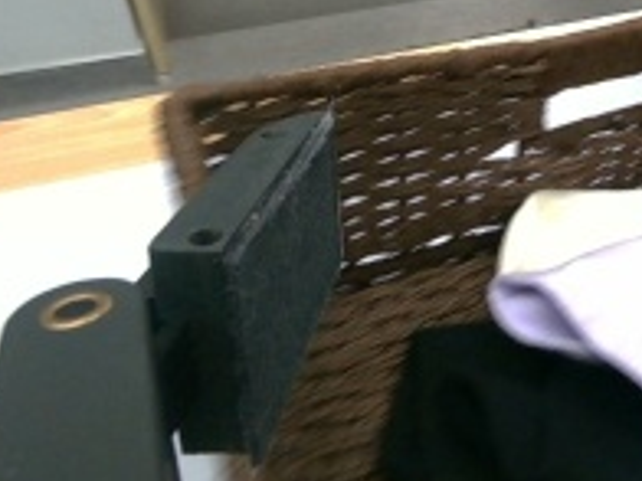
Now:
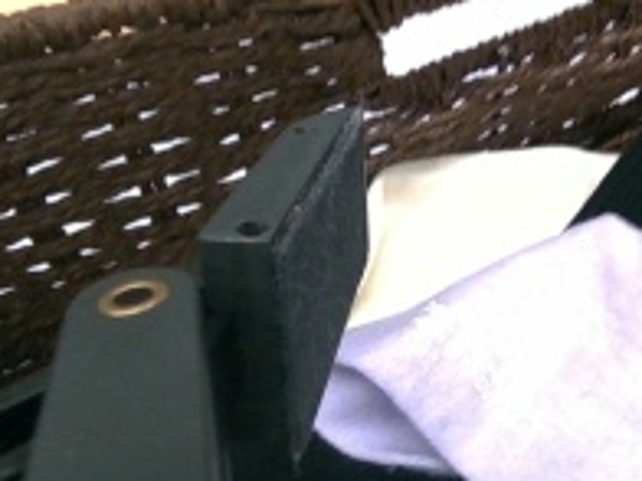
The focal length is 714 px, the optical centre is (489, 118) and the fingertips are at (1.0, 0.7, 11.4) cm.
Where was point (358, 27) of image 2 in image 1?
[534, 92]
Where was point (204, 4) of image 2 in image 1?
[460, 67]
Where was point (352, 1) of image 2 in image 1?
[535, 74]
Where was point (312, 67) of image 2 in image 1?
[505, 114]
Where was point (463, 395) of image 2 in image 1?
[596, 308]
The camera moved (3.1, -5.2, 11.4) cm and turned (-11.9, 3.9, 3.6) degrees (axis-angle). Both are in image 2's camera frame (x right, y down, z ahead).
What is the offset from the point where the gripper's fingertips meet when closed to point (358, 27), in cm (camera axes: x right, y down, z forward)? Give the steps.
Match in image 1: (534, 92)
Lens distortion: small
Corrected for the turn = (534, 92) rotated by (11.9, -3.9, -3.6) degrees = (479, -61)
Parallax in x = 479 − 358 = 121 px
Pixels from centre = 479 − 489 = -10 px
Depth = (focal length × move right − pixels from centre × move ahead) / parallax = (714 × 3.1 − (-10) × 11.4) / 121 = (2213.4 − (-114)) / 121 = 2327.4 / 121 = 19.2 cm
Right of the camera = (x − centre x) × depth / focal length = (358 − 489) × 19.2 / 714 = -3.5 cm
Down from the camera = (y − centre y) × depth / focal length = (27 − 118) × 19.2 / 714 = -2.4 cm
From the fingertips = (right, down, depth) − fingertips = (-3.5, -2.4, 19.2) − (1.0, 0.7, 11.4) = (-4.5, -3.1, 7.8) cm
Between the fingers? no
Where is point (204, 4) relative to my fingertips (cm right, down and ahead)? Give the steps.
Match in image 1: (460, 67)
Lens distortion: small
Corrected for the turn = (460, 67) rotated by (11.9, -3.9, -3.6) degrees = (401, -84)
Parallax in x = 401 − 204 = 197 px
Pixels from centre = 401 − 489 = -88 px
Depth = (focal length × move right − pixels from centre × move ahead) / parallax = (714 × 3.1 − (-88) × 11.4) / 197 = (2213.4 − (-1003.2)) / 197 = 3216.6 / 197 = 16.3 cm
Right of the camera = (x − centre x) × depth / focal length = (204 − 489) × 16.3 / 714 = -6.5 cm
Down from the camera = (y − centre y) × depth / focal length = (4 − 118) × 16.3 / 714 = -2.6 cm
From the fingertips = (right, down, depth) − fingertips = (-6.5, -2.6, 16.3) − (1.0, 0.7, 11.4) = (-7.5, -3.3, 4.9) cm
Between the fingers? no
